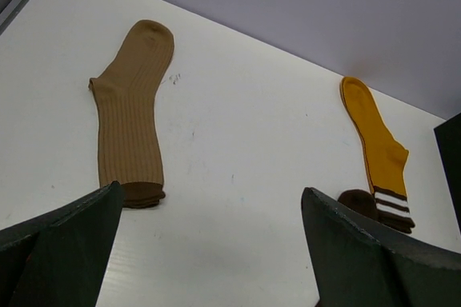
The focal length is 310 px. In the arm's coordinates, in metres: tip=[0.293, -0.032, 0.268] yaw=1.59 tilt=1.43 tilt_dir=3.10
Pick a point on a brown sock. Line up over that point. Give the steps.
Brown sock: pixel (124, 91)
Where the gripper would land: (139, 277)
Offset right in the image ≈ -0.058 m
Offset up in the image ≈ 0.249 m
Image right, in the arm's axes = (cos(yaw), sin(yaw)) = (cos(1.59), sin(1.59)) = (-0.019, 1.000)
Image up, in the arm's axes = (-sin(yaw), cos(yaw)) = (-1.000, -0.019)
Move = offset right * image right + offset up * image up = -0.058 * (-0.019, 1.000) + 0.249 * (-1.000, -0.019) = (-0.248, -0.063) m
New position = tip + move = (0.293, -0.032) + (-0.248, -0.063) = (0.045, -0.095) m
Length of the move = sqrt((-0.248)^2 + (-0.063)^2) = 0.256 m
Lined up before moving (within 0.02 m)? 0.256 >= 0.02, so no
